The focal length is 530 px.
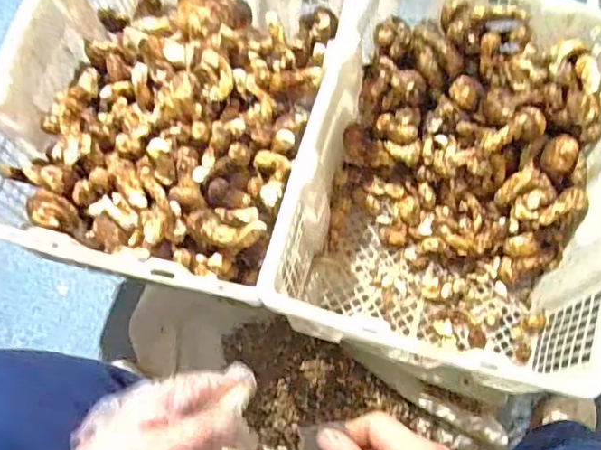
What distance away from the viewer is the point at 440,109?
0.668 metres

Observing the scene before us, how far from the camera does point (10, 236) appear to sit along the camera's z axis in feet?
1.881

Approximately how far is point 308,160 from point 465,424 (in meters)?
0.464

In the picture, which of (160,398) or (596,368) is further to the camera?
(596,368)

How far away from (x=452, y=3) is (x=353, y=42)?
0.470 feet

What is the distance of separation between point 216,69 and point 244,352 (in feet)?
1.299

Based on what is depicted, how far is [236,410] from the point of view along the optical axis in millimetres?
365

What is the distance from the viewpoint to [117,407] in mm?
338

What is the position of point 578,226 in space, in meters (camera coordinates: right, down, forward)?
(0.350, 0.004, 0.625)

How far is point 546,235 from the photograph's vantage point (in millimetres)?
620

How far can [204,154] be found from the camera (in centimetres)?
67.1

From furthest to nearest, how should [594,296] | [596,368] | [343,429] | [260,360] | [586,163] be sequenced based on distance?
[260,360], [586,163], [594,296], [596,368], [343,429]

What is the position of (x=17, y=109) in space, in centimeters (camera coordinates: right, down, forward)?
(-31.3, -12.0, 67.8)

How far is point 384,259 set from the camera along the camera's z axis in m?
0.682

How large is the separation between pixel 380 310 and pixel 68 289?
0.529 m

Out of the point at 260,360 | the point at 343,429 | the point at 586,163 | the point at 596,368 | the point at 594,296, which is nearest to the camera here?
the point at 343,429

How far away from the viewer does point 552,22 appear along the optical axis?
2.156 feet

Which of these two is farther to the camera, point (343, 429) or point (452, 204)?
point (452, 204)

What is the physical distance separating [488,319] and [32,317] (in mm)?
700

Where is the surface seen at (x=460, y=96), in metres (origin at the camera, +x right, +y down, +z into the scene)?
(0.203, -0.153, 0.663)

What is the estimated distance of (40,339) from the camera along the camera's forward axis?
33.86 inches

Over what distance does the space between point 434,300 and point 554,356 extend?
6.43 inches
